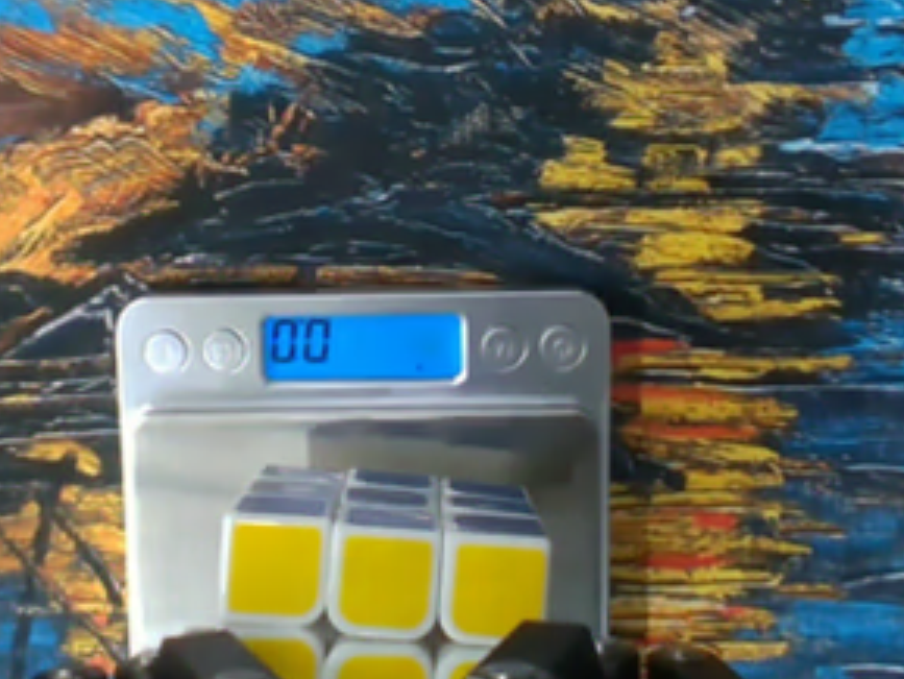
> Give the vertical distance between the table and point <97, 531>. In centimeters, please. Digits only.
0.0
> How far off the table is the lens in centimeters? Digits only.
30.4
